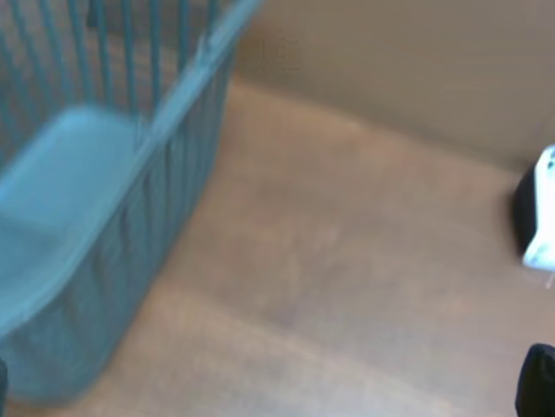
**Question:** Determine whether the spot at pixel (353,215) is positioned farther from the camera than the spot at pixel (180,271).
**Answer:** Yes.

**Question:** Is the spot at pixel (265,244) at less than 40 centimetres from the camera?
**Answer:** No.

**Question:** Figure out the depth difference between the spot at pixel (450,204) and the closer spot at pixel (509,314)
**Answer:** 9.5 centimetres.

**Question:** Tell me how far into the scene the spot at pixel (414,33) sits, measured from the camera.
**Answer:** 64.1 centimetres.

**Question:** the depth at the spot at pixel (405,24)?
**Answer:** 63.7 centimetres.

